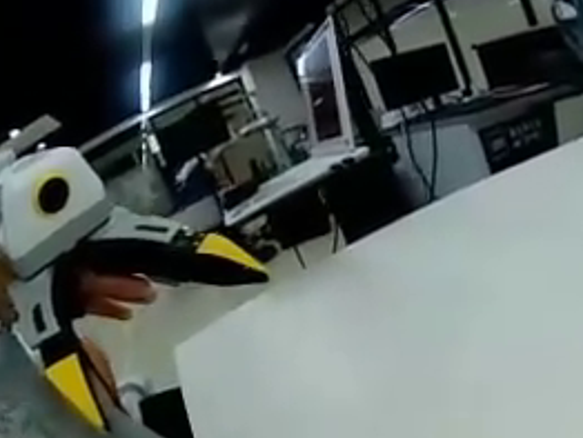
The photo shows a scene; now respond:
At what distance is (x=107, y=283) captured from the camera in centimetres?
31.8

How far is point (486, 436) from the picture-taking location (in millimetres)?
228

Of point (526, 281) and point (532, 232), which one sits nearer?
point (526, 281)

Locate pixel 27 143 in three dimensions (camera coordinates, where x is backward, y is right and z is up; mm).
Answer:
(-4655, -2922, 1031)

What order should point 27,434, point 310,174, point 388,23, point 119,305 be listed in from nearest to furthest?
point 27,434, point 119,305, point 310,174, point 388,23

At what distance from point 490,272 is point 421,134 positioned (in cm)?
196.6

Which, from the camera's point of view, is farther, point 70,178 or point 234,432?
point 234,432

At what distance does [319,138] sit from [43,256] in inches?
29.89

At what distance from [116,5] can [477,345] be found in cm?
412.3

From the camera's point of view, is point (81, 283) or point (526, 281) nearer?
point (81, 283)

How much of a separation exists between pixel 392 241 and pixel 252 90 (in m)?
4.984

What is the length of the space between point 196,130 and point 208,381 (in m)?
3.823

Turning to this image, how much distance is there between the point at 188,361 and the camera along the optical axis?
0.550m

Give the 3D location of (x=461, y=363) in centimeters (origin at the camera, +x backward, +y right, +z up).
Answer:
(-30.7, 12.0, -10.0)

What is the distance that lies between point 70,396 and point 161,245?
0.371 feet

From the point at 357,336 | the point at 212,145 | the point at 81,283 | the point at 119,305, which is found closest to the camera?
the point at 81,283

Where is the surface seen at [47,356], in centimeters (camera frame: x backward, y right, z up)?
(-22.4, -13.5, -6.3)

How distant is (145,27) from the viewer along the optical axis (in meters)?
3.882

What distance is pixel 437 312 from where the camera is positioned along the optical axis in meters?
0.395

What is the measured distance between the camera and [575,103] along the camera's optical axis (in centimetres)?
209.1

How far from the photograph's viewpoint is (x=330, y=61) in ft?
2.699

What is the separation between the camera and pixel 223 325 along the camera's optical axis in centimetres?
61.4

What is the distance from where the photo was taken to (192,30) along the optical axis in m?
4.479
